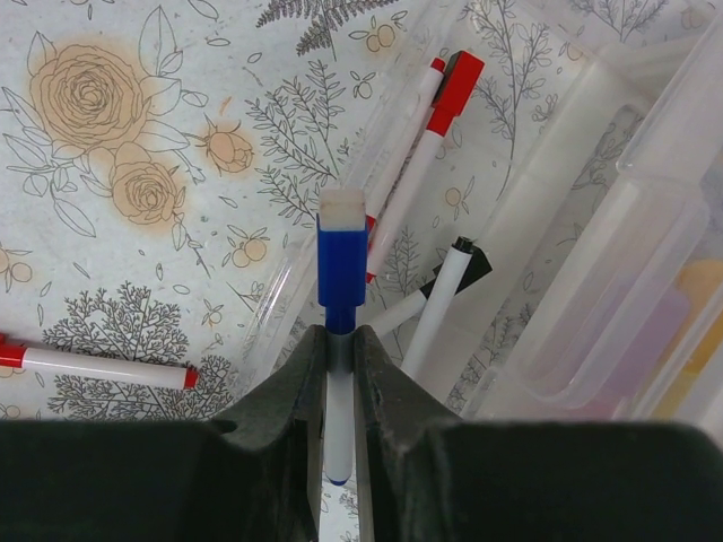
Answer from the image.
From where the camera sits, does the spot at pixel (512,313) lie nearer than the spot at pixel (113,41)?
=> no
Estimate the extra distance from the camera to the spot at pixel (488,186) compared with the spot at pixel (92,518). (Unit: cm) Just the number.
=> 21.3
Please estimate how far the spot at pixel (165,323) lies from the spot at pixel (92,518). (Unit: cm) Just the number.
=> 20.4
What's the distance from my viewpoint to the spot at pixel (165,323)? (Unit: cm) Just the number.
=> 21.9
